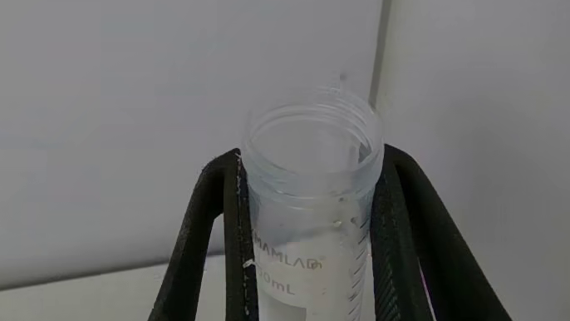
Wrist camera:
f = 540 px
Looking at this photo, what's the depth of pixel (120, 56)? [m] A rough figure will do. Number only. 0.27
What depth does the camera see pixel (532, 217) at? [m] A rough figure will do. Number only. 0.20
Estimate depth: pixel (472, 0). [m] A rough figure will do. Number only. 0.21
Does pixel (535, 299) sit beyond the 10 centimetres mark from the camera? yes
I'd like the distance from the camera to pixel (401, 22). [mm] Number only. 282
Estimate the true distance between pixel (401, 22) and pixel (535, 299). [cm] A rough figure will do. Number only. 15
